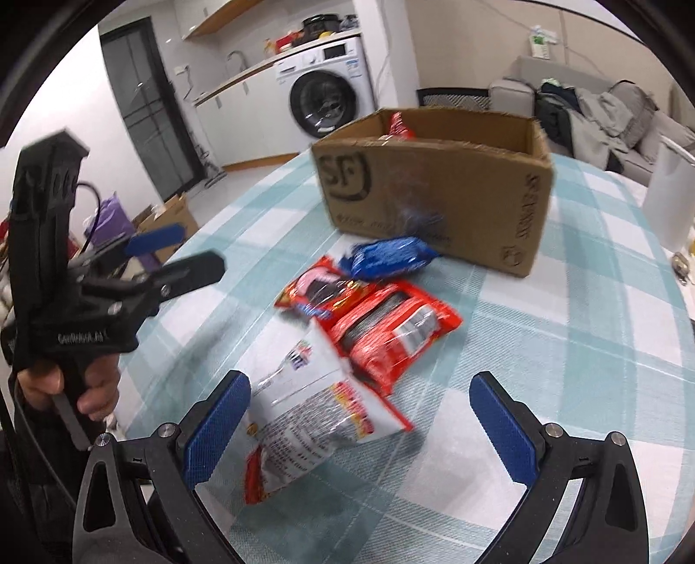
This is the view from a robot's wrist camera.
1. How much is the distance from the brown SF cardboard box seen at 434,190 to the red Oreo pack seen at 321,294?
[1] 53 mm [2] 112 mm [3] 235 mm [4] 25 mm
2
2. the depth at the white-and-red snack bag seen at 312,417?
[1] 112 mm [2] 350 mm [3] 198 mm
1
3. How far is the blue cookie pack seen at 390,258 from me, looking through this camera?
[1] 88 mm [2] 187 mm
2
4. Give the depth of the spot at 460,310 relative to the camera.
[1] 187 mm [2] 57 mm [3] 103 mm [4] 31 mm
1
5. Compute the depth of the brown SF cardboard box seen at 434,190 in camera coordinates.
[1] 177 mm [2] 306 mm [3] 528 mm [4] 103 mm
1
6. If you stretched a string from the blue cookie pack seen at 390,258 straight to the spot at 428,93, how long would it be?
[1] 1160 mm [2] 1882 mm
2
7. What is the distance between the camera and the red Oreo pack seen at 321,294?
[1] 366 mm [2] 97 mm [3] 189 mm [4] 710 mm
3
